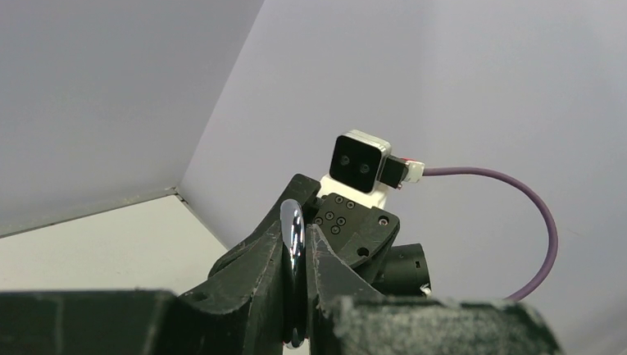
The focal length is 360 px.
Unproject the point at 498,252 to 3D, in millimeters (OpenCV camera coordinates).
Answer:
(364, 147, 692)

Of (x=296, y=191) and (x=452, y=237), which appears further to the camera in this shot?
(x=452, y=237)

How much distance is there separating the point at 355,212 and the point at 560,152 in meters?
0.54

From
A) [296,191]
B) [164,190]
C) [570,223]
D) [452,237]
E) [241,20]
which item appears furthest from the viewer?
[164,190]

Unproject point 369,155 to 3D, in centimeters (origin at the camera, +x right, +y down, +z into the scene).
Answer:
(4.5, -1.8, 28.7)

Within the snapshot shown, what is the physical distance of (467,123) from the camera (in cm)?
68.2

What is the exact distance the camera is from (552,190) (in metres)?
0.64

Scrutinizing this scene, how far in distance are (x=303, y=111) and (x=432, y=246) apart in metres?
0.42

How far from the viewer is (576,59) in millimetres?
593

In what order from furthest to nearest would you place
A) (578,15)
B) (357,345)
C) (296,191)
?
(578,15), (296,191), (357,345)

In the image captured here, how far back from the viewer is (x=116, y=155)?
79.8cm

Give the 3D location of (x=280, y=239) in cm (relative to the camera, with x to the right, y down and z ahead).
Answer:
(-1.1, 2.1, 11.9)

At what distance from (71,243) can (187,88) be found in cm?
41.6

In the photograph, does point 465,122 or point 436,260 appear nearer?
point 465,122

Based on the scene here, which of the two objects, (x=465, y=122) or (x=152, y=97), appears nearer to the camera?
(x=465, y=122)

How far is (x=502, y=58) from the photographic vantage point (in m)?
0.64

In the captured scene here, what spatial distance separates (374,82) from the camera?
75.0 centimetres

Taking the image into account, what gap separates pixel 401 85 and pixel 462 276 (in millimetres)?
413

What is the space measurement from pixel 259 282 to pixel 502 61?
2.292ft

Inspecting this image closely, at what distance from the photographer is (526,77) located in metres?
0.63

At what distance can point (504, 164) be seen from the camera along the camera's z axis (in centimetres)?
66.4

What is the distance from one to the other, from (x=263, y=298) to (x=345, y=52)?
759 millimetres

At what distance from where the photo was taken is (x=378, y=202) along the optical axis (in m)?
0.29
